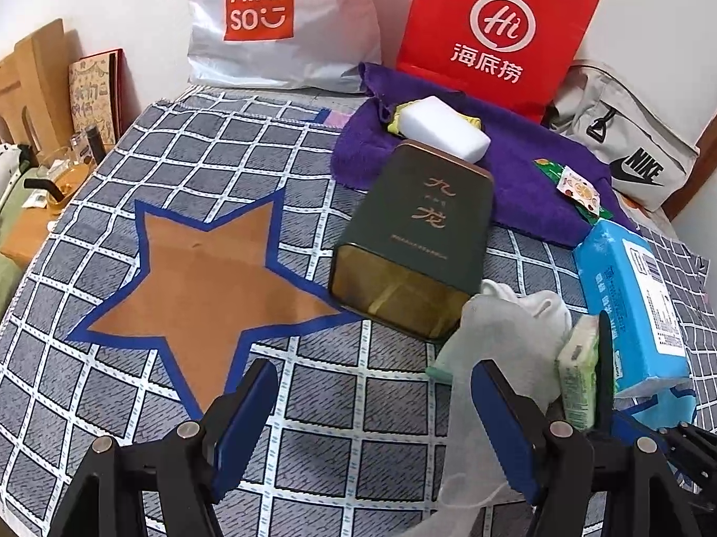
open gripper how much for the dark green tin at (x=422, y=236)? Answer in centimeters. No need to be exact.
About 8 cm.
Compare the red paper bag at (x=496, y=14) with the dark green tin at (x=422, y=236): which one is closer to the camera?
The dark green tin.
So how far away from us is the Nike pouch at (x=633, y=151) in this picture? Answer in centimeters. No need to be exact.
About 36 cm.
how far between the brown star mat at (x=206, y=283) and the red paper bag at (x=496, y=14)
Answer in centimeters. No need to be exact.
About 43 cm.
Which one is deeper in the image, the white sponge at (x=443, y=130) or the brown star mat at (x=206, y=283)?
The white sponge.
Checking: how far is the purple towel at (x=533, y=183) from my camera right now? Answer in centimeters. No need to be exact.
About 34 cm.
